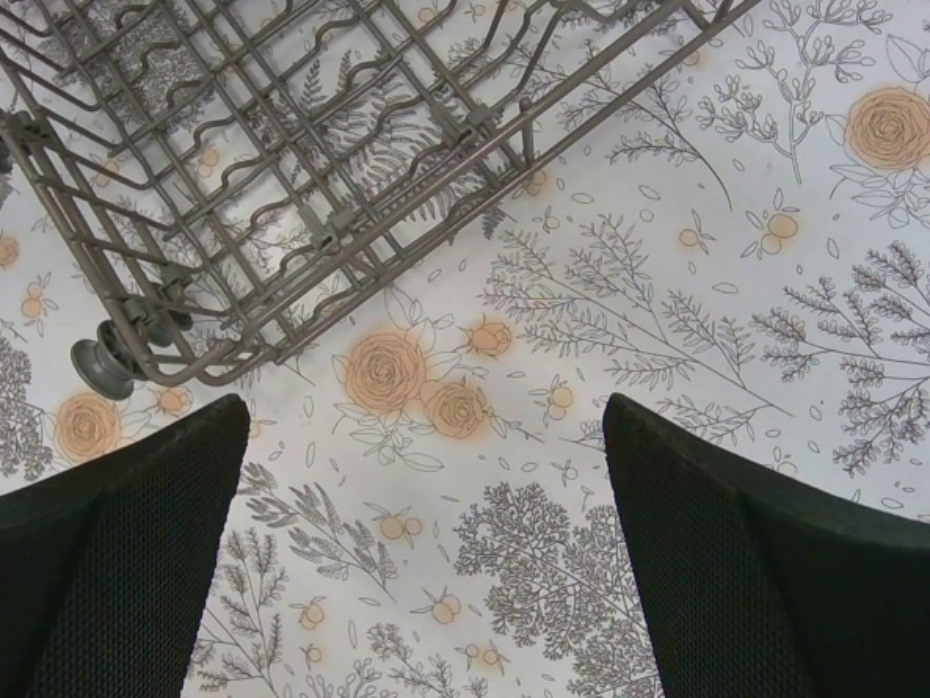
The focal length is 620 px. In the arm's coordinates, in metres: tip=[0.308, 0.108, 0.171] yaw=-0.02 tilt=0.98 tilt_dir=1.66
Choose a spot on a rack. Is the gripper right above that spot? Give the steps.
Rack: pixel (245, 129)
Spot straight below the gripper: (477, 399)
Offset right in the picture ~ -0.118 m
Offset up in the picture ~ 0.140 m
Picture right, in the arm's axes = (cos(yaw), sin(yaw)) = (cos(-0.02), sin(-0.02)) = (1.000, -0.020)
Picture up, in the arm's axes = (-sin(yaw), cos(yaw)) = (0.020, 1.000)
Move = offset right * picture right + offset up * picture up = -0.118 * (1.000, -0.020) + 0.140 * (0.020, 1.000) = (-0.115, 0.142) m
New position = tip + move = (0.308, 0.108) + (-0.115, 0.142) = (0.193, 0.250) m
Length of the move = sqrt((-0.115)**2 + 0.142**2) = 0.183 m
Lined up (within 0.02 m)? 0.183 >= 0.02, so no
